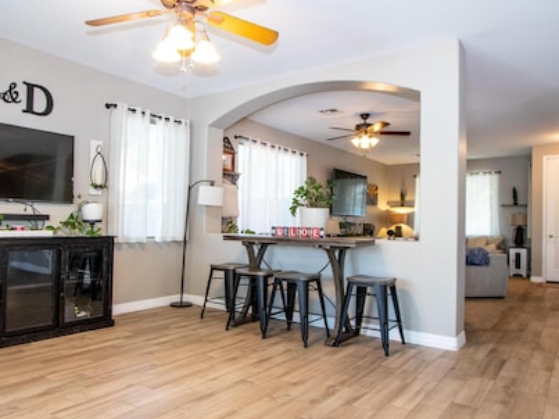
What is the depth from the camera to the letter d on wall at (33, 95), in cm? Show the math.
Edges: (38, 84), (38, 116)
True size across the view ≈ 30.8 cm
Size in the image = 116 - 84 = 32 px
Focal length ≈ 430 px
Depth = focal length × true size / size in the image = 430 × 30.8 / 32 = 413.9 cm
